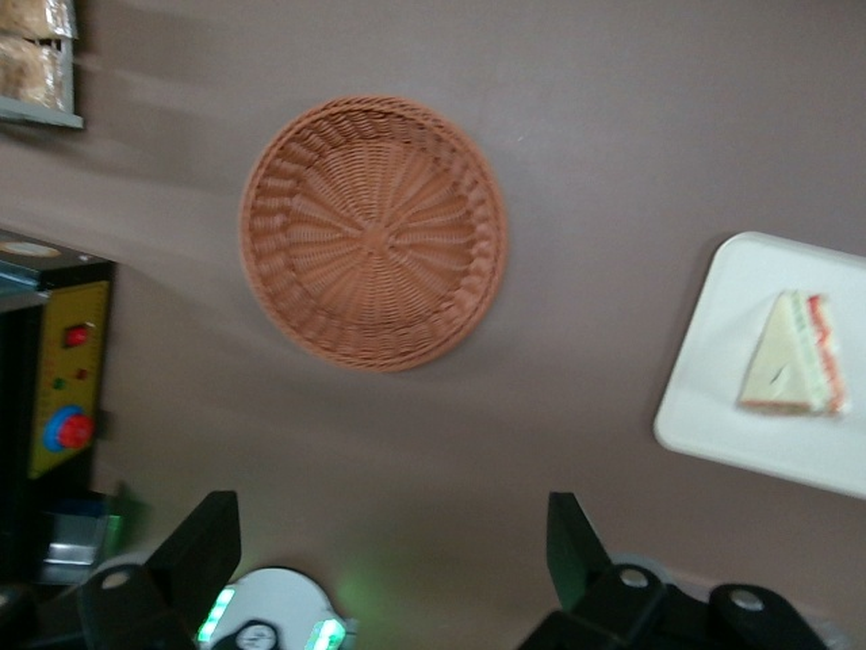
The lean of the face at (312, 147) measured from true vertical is 36°.
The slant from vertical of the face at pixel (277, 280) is 37°.
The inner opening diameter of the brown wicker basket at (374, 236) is 27.7 cm.
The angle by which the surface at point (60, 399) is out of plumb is 2°.
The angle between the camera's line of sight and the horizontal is 77°.
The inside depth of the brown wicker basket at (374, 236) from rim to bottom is 4.6 cm.
